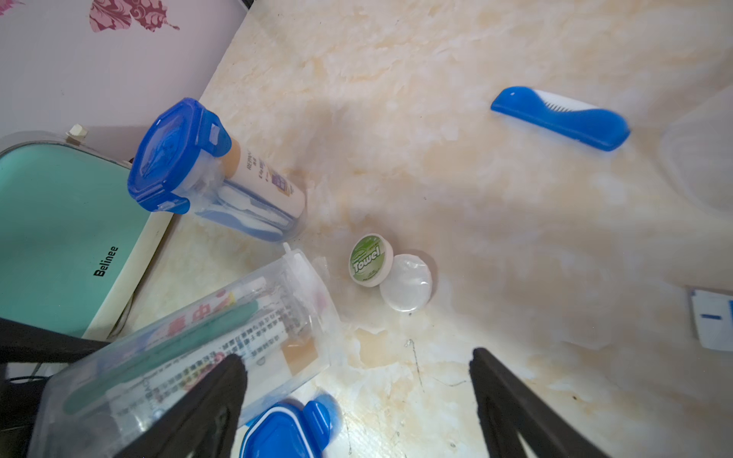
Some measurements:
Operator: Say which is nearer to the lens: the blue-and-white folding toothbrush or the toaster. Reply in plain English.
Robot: I'd say the blue-and-white folding toothbrush.
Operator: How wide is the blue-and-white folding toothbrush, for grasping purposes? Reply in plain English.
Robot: My estimate is 3.1 cm.
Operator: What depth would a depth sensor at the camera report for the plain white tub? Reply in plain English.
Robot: The depth is 22.1 cm.
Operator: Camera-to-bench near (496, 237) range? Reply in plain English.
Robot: Maybe 20.8 cm.
